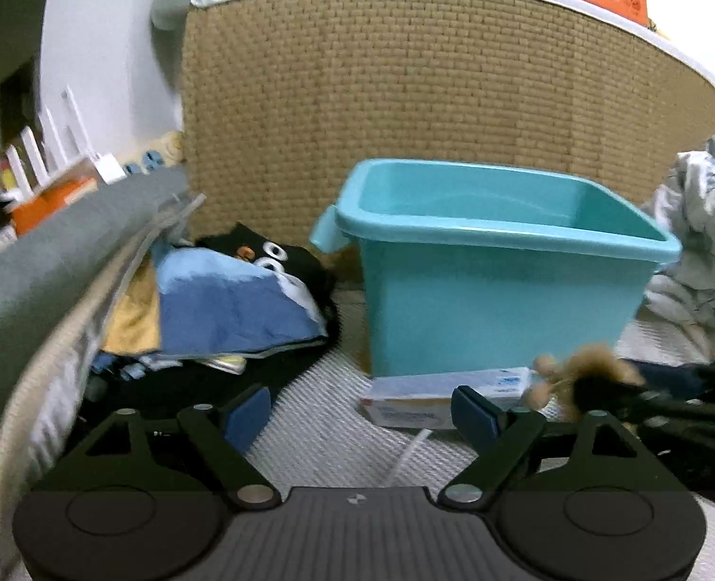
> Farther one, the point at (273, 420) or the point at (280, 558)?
point at (273, 420)
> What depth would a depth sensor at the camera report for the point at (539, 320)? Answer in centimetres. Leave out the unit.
23.0
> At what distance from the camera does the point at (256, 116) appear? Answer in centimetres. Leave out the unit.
40.7
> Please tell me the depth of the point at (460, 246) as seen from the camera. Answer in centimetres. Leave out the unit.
20.4
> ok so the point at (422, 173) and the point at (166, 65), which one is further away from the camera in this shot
point at (166, 65)
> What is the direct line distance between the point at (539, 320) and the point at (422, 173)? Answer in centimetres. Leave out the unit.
18.5
